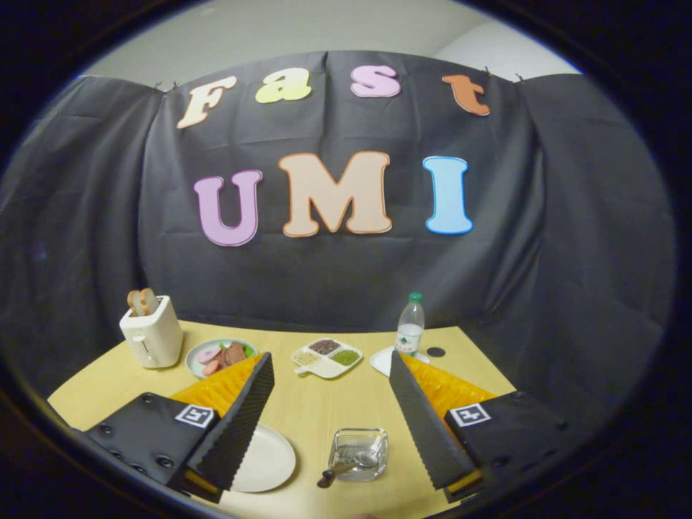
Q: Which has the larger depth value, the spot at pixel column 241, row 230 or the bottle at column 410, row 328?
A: The spot at pixel column 241, row 230
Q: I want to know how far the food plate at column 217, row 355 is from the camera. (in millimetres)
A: About 543 millimetres
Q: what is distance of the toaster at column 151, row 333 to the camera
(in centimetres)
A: About 42.5 centimetres
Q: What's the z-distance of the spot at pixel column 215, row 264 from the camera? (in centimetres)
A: About 82.6 centimetres
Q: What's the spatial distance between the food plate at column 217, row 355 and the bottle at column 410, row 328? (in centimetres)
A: About 53.1 centimetres
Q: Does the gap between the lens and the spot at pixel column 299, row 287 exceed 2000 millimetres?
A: No
